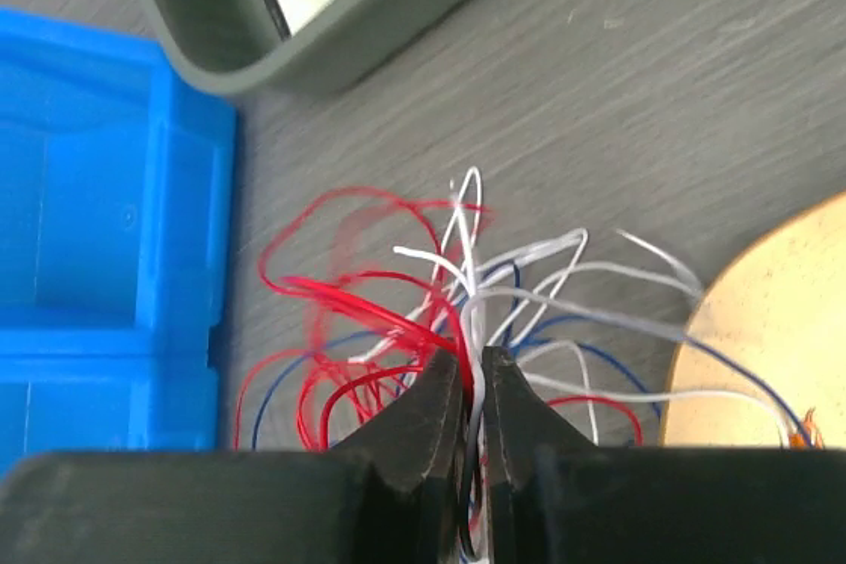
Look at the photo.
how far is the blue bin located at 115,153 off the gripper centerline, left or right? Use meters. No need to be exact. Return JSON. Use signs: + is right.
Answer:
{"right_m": -0.25}
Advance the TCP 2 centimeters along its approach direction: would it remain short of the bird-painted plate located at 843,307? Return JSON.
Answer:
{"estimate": true}
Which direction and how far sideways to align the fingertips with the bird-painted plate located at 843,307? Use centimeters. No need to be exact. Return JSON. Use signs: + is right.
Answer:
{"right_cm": 11}
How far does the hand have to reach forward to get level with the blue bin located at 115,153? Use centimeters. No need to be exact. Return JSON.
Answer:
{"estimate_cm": 24}
